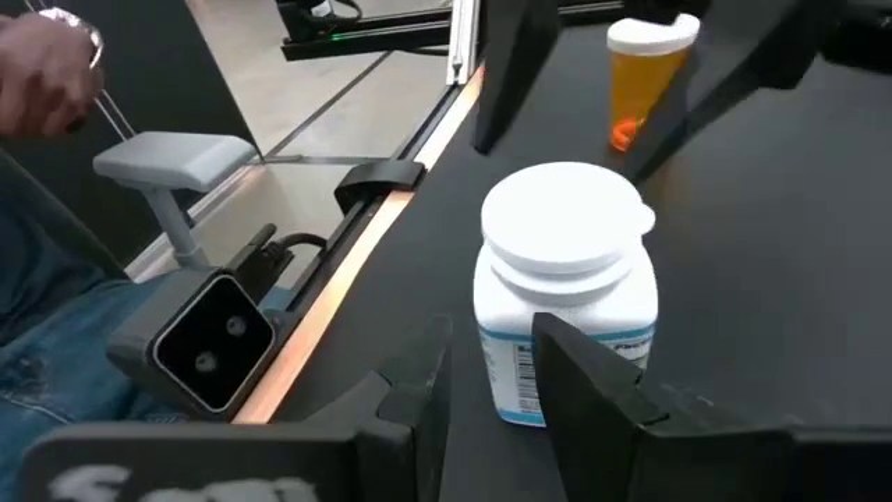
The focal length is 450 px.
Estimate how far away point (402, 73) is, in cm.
275.1
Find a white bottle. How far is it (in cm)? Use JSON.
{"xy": [565, 265], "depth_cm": 9.9}
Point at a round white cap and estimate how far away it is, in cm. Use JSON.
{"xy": [565, 214], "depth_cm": 10.9}
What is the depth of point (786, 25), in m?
0.127
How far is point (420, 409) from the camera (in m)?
0.061
